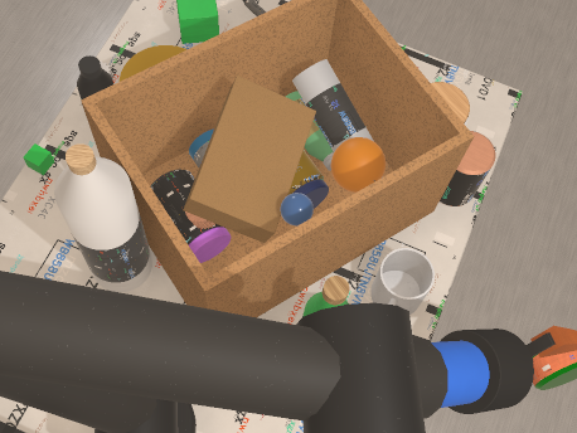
Query: Guess how far the mug near (403,280) is from the lens. (Unit: mm) Return JSON.
Result: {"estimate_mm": 1111}
Query: Can you see whether the box near (251,160) or the cube near (197,14) is farther from the camera? Return JSON.
Result: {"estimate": "cube"}
Query: What's the spatial distance between the ball near (296,209) and the spot at (74,309) in mm? Return JSON.
Result: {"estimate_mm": 472}
Query: Need depth of the ball near (296,209) from the camera. (Unit: mm) Return JSON.
Result: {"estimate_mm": 957}
Query: How far is the spot at (354,179) located from the mug near (403,280) in mm? Return JSON.
Result: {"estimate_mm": 180}
Query: Tell me the distance from the viewpoint to the spot at (74,309). (Unit: mm) Return JSON.
Result: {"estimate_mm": 518}
